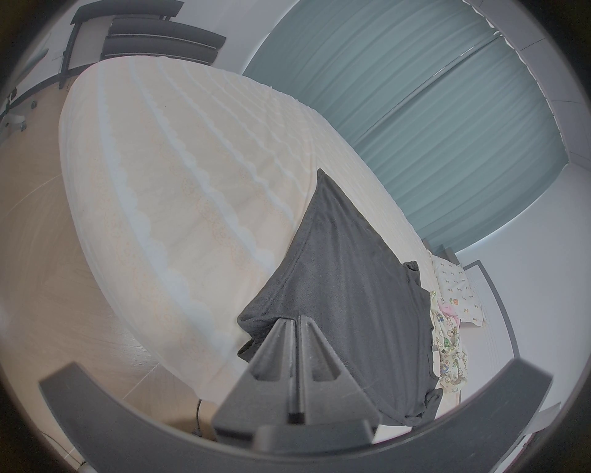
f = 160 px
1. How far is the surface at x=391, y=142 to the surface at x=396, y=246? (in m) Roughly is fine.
about 1.28 m
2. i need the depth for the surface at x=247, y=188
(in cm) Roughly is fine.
about 19 cm
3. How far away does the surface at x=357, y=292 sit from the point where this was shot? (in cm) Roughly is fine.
about 21 cm
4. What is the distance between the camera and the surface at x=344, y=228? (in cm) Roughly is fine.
about 29 cm
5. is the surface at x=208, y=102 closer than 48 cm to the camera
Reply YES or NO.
YES
